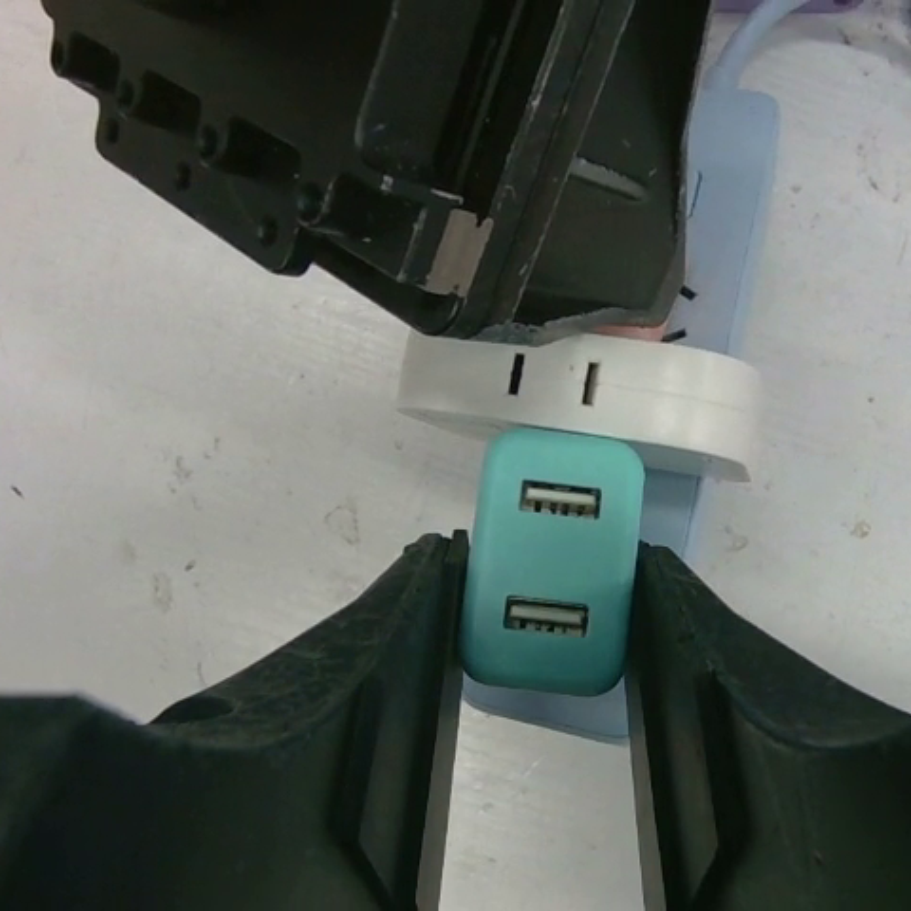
- The white adapter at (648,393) stays put while the light-blue power strip is moved to it. Is that move closer to the camera or farther from the camera?
- Closer
- Tell me whether the teal plug is left or right of the light-blue power strip in the image.
- Left
- For the light-blue power strip to reach the teal plug, which depth direction relative to the camera is needed: farther or closer?
- Closer
- Using the light-blue power strip as the anchor, which vertical direction in the image is the white adapter? Answer up or down.
- Down
- Vertically in the image, from the teal plug to the light-blue power strip: up or down?
- Up
